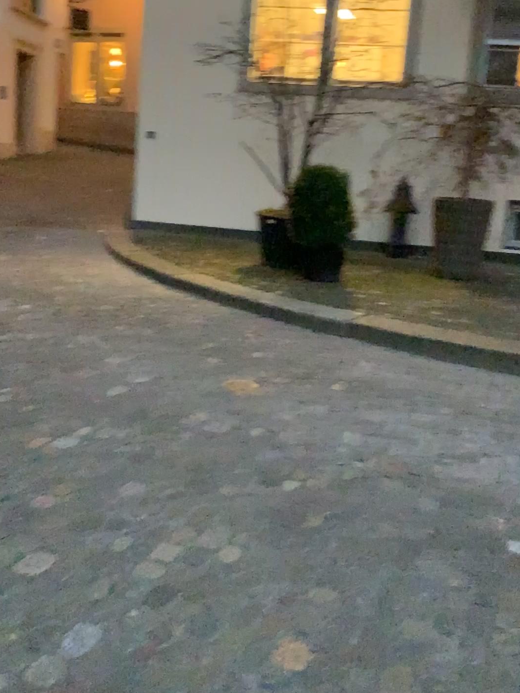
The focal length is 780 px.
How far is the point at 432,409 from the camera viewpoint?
3936 millimetres

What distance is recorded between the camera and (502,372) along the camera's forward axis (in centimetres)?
488

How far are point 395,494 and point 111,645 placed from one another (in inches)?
52.1

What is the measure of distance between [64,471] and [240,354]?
1.87m

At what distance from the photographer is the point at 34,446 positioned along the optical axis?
312 centimetres

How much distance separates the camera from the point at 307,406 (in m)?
3.82

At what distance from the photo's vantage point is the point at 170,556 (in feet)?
7.91

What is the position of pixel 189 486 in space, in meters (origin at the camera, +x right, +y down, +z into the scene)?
(-0.26, 0.51, 2.88)

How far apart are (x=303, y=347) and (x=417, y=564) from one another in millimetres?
2564

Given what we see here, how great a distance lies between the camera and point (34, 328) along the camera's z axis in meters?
4.88

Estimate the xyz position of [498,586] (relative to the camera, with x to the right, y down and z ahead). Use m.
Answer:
(0.72, 0.72, 2.39)

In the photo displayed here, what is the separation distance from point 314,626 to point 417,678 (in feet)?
0.98

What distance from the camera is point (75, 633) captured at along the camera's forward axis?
202cm

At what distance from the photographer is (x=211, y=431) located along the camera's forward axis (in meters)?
3.40

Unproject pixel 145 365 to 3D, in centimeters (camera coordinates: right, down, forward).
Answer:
(-62, 10, 425)

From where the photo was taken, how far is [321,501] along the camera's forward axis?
112 inches
